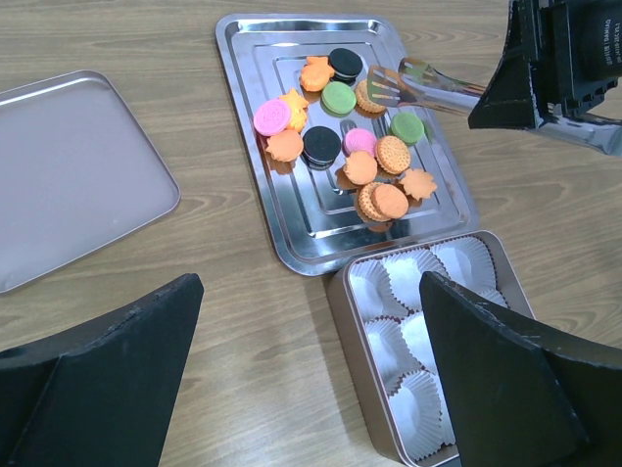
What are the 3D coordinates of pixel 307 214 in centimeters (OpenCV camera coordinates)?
(-0.4, -2.0, 42.0)

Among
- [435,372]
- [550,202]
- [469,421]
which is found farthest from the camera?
[550,202]

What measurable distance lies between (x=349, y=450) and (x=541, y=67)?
36.2 cm

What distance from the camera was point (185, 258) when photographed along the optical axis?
369 millimetres

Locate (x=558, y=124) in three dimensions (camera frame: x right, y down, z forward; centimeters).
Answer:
(19.5, -8.6, 29.8)

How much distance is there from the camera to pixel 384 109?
1.618 ft

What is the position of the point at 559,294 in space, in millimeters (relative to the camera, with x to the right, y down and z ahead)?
(312, 76, 473)

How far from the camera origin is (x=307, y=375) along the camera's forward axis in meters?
0.361

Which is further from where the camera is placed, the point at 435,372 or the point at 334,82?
the point at 334,82

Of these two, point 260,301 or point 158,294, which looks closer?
point 158,294

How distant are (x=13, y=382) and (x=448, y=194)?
48.1 centimetres

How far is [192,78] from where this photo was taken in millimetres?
442

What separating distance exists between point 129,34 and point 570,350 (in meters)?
0.515

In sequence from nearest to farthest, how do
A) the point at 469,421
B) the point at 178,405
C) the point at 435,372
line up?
the point at 469,421 < the point at 178,405 < the point at 435,372

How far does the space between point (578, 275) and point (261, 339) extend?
42.0cm

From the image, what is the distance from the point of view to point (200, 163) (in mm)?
408

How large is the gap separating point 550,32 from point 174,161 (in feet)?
1.149

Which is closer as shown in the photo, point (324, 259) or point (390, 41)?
point (324, 259)

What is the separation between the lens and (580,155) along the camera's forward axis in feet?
1.893

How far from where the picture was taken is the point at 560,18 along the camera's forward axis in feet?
0.879

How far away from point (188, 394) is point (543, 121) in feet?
1.222

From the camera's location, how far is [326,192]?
17.18 inches

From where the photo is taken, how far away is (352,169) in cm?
43.6
